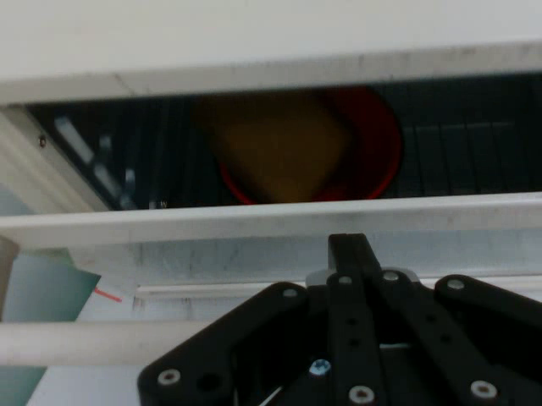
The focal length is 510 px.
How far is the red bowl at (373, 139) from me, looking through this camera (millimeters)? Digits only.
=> 436
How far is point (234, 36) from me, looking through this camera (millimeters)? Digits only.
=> 226
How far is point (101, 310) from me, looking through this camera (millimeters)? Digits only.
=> 527
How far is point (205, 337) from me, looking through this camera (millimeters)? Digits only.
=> 121
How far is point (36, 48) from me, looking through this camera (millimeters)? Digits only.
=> 237
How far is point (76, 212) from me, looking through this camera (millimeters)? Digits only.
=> 328
